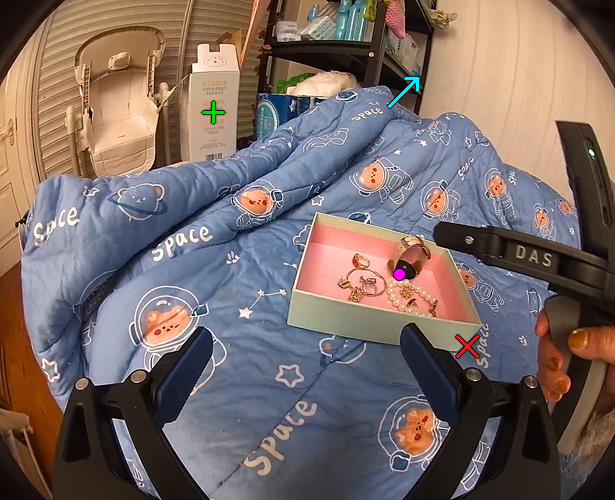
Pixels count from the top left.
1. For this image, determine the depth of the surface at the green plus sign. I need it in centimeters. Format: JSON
{"result_cm": 42.1}
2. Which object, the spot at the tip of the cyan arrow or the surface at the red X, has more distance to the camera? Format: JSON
{"result": "spot at the tip of the cyan arrow"}
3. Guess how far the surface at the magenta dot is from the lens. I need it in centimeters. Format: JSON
{"result_cm": 29.9}
